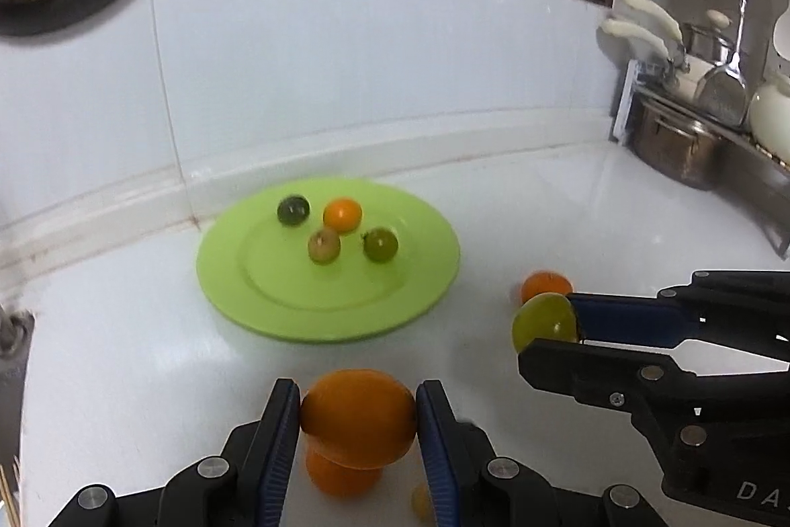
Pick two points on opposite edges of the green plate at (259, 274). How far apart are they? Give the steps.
Real size: about 21.2 cm
Edges: (197, 259), (458, 259)
Size in pixels = 458 - 197 = 261 px
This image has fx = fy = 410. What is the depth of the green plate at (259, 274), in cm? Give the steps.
Distance from the camera = focal length * real size / size in pixels = 410 * 21.2 / 261 = 33.3 cm
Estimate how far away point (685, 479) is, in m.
0.064
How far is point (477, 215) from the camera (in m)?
0.408
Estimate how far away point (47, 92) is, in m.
0.261
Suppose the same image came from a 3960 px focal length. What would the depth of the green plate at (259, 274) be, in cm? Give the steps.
Distance from the camera = focal length * real size / size in pixels = 3960 * 21.2 / 261 = 321.7 cm
